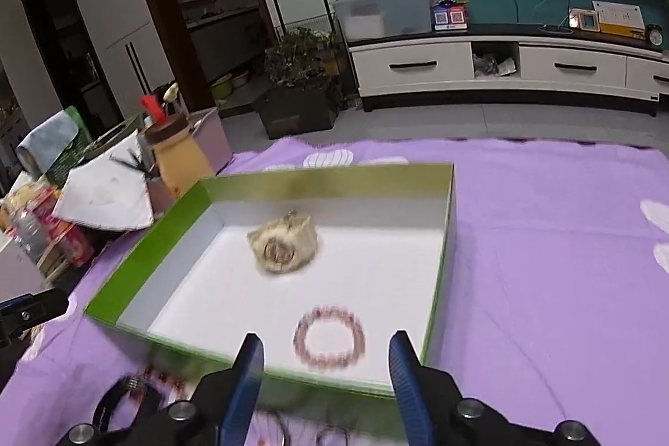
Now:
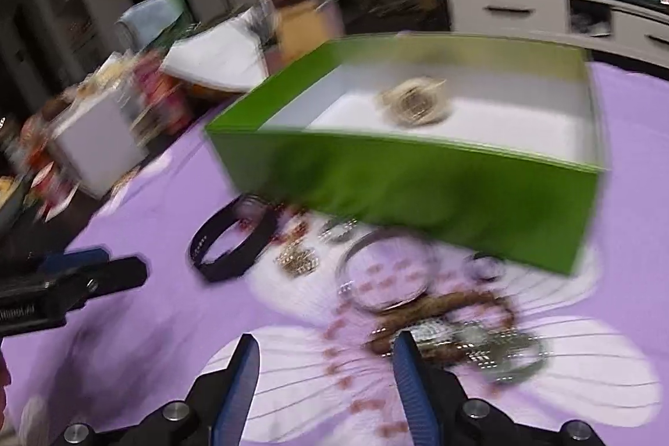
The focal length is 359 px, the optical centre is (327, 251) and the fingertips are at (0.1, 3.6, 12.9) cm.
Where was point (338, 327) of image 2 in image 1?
out of view
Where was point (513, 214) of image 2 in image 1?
[355, 394]
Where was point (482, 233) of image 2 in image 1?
[328, 410]
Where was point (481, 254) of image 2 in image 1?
[328, 430]
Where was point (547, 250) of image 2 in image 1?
[390, 420]
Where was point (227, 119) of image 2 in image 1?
[94, 307]
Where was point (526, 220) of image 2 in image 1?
[368, 397]
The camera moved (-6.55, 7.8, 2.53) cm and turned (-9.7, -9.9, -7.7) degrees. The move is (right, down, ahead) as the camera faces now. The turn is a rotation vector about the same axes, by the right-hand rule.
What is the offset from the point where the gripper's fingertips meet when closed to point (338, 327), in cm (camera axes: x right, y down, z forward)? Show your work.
In image 1: out of view, so can't triangulate
Depth by eye ≈ 19.6 cm
Right of the camera = (x - centre x) * depth / focal length = (338 - 327) * 19.6 / 359 = 0.6 cm
Down from the camera = (y - centre y) * depth / focal length = (327 - 251) * 19.6 / 359 = 4.1 cm
Offset = (right, down, depth) - fingertips = (0.6, 4.1, 19.6) - (0.1, 3.6, 12.9) = (0.5, 0.5, 6.7) cm
Between the fingers? no
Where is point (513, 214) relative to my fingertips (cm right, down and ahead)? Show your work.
In image 1: (355, 394)
Lens distortion: too large to triangulate
Depth by eye ≈ 16.6 cm
Right of the camera ≈ 9.6 cm
Down from the camera ≈ -1.9 cm
Offset = (right, down, depth) - fingertips = (9.6, -1.9, 16.6) - (0.1, 3.6, 12.9) = (9.5, -5.5, 3.7) cm
Between the fingers? no
